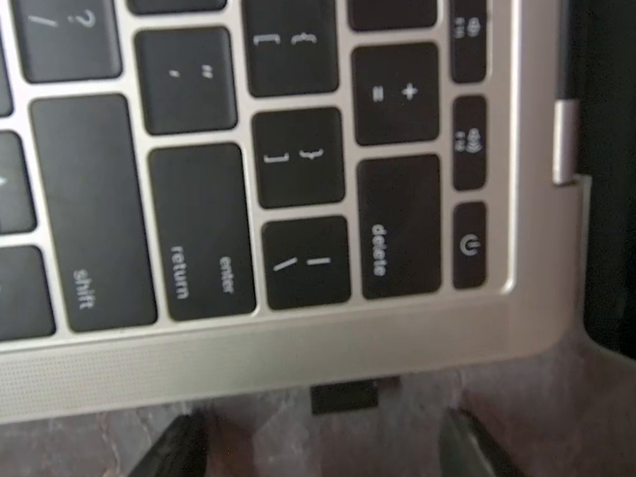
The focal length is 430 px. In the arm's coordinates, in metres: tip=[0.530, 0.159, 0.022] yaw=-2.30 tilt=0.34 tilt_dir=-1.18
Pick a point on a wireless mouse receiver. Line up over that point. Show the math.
Wireless mouse receiver: pixel (343, 396)
Going straight down, the gripper lands at: (318, 423)
Error right in the picture ≈ 0.004 m
Error up in the picture ≈ 0.010 m
Picture right, in the arm's axes = (cos(yaw), sin(yaw)) = (cos(-2.30), sin(-2.30)) = (-0.666, -0.746)
Picture up, in the arm's axes = (-sin(yaw), cos(yaw)) = (0.746, -0.666)
Move = error right * picture right + error up * picture up = 0.004 * (-0.666, -0.746) + 0.010 * (0.746, -0.666) = (0.005, -0.010) m
New position = tip + move = (0.530, 0.159) + (0.005, -0.010) = (0.535, 0.149) m
Length of the move = sqrt(0.005^2 + (-0.010)^2) = 0.011 m
Already lined up (within 0.02 m)? 0.011 < 0.02, so yes
